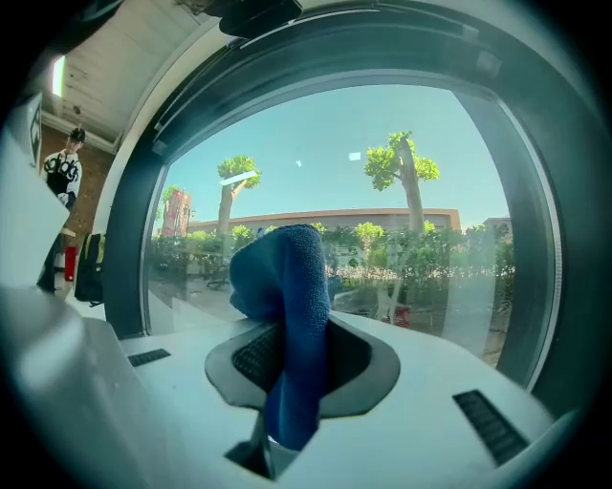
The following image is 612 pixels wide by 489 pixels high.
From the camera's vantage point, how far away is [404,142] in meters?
0.174

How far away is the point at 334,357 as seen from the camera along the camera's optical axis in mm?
76

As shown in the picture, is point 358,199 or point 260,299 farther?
point 358,199

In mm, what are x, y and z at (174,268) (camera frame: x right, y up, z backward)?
(-362, -75, -310)

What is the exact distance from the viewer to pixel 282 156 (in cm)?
23.1

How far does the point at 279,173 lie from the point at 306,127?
0.098 metres

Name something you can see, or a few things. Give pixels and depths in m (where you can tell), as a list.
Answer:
- thick upright frame post [129, 229]
- blue cloth [293, 321]: 0.079 m
- window glass [382, 210]

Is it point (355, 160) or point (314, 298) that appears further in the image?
point (355, 160)

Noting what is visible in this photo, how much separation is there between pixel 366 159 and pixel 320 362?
9.74 inches

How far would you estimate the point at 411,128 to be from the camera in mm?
165

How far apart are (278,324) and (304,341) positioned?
18 millimetres

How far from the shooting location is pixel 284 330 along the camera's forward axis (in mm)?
81

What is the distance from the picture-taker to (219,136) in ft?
0.914

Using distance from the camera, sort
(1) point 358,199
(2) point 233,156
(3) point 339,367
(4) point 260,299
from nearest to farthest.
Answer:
(3) point 339,367
(4) point 260,299
(1) point 358,199
(2) point 233,156

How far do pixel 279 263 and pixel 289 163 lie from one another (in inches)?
7.70

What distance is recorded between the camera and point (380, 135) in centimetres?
18.2

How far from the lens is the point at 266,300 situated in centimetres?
10.3

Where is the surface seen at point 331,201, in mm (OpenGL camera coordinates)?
(36, 58, -206)
